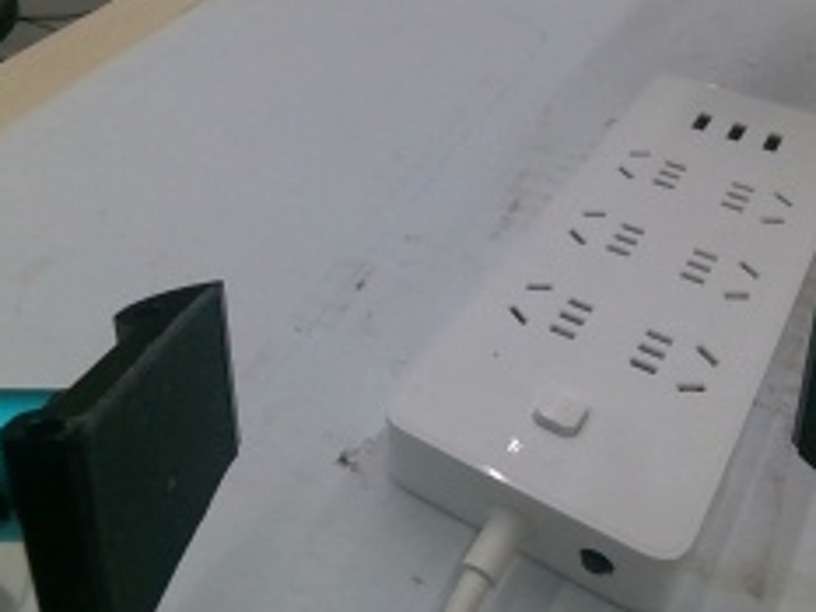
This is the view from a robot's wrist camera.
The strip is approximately 9 cm in width.
